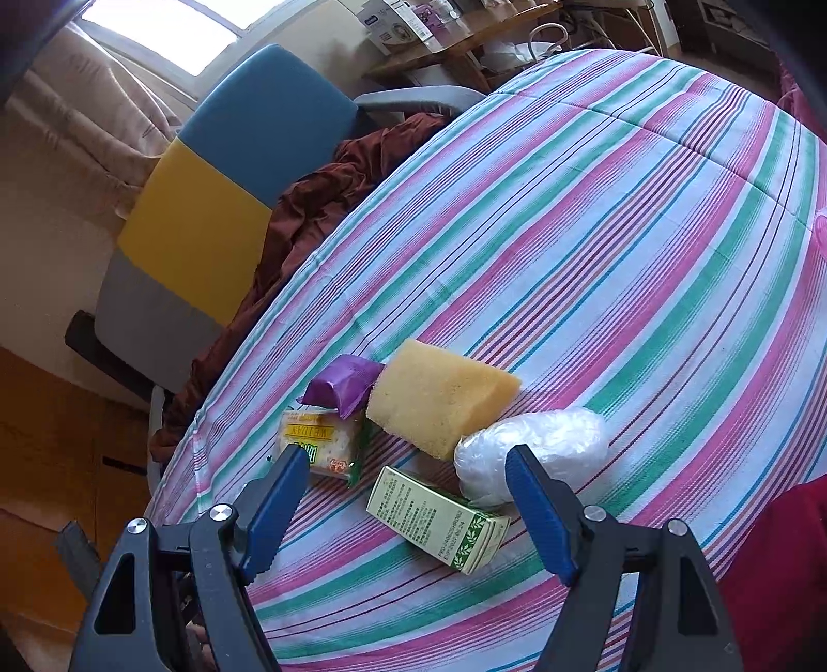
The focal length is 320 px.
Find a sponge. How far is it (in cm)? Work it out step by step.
Location: (432, 397)
Opposite edges: (415, 444), (462, 356)
Size in the image = √((462 − 415)² + (444 − 356)²) = 100 px
Real size ≈ 5.2 cm
Depth = focal length × real size / size in the image = 320 × 5.2 / 100 = 16.6 cm
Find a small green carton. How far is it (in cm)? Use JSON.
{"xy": [438, 521], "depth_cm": 13.9}
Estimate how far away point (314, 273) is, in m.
0.355
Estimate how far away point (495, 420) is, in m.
0.173
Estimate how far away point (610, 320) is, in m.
0.151
